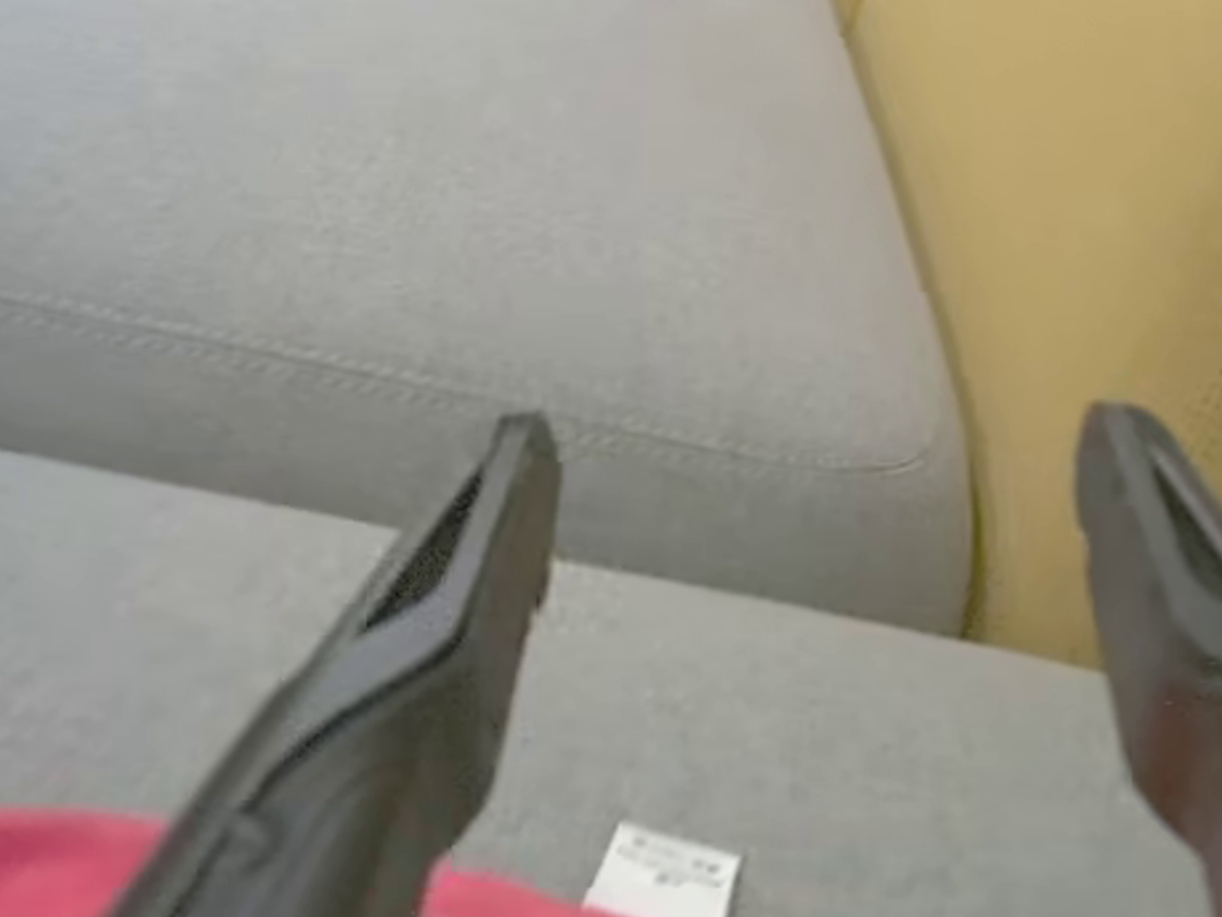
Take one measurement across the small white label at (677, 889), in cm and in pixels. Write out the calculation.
True size: about 2.6 cm
Endpoints: (602, 864), (730, 907)
Size in pixels = sqrt((730 - 602)^2 + (907 - 864)^2) = 135 px
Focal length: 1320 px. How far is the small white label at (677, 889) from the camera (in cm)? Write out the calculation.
Depth = focal length * true size / size in pixels = 1320 * 2.6 / 135 = 25.4 cm
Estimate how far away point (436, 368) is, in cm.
47.0
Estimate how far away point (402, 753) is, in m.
0.075
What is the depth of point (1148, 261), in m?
0.483
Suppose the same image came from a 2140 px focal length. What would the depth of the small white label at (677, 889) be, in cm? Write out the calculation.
Depth = focal length * true size / size in pixels = 2140 * 2.6 / 135 = 41.2 cm
